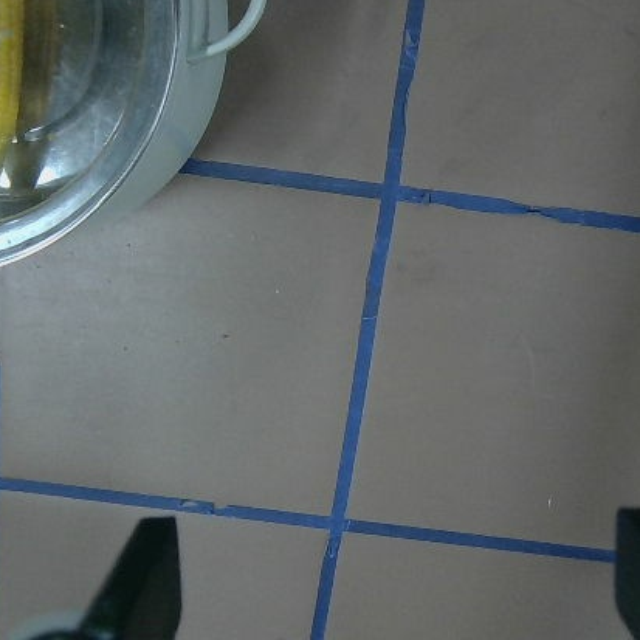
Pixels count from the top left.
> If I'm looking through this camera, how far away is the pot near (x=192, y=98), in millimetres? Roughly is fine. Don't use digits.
Three hundred fifty-two millimetres
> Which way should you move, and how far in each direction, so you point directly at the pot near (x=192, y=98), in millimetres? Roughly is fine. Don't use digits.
Left eighty-four millimetres, then up one hundred nineteen millimetres
